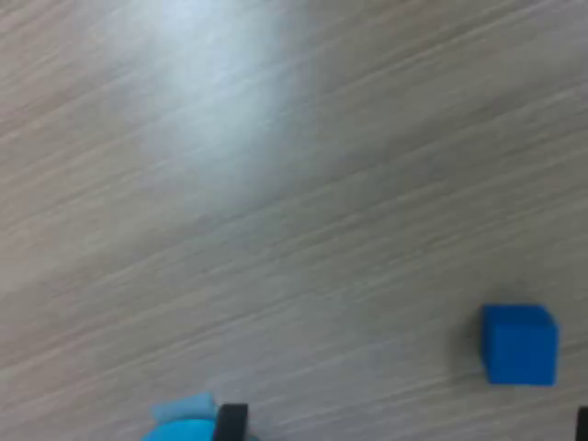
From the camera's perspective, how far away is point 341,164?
0.824 feet

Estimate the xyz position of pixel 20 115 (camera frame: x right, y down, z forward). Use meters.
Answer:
(-0.130, -0.051, 0.271)

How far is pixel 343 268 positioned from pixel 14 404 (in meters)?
0.189

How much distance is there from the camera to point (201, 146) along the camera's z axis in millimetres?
260

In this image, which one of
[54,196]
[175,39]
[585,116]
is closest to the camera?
[585,116]

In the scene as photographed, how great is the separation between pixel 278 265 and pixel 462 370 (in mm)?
97

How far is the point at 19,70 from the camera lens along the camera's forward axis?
0.267m

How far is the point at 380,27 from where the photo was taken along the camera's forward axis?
239 mm

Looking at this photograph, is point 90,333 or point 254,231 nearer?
point 254,231

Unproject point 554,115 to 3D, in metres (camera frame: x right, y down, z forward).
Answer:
(0.108, -0.044, 0.235)

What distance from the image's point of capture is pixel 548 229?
242 mm

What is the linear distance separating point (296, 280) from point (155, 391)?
0.093 metres

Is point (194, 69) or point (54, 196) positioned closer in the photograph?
point (194, 69)

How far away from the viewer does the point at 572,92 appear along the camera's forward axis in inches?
9.14

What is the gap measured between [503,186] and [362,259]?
2.69 inches

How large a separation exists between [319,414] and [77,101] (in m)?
0.188

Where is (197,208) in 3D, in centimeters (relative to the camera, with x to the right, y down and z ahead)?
(-4.5, -0.7, 26.5)

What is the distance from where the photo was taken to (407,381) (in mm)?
263

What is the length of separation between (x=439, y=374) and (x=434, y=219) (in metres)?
0.072

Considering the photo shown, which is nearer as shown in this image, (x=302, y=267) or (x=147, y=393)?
(x=302, y=267)

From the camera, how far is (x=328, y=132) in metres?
0.250

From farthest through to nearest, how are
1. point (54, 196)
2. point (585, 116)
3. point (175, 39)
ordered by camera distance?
point (54, 196)
point (175, 39)
point (585, 116)

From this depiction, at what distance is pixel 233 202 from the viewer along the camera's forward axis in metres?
0.262
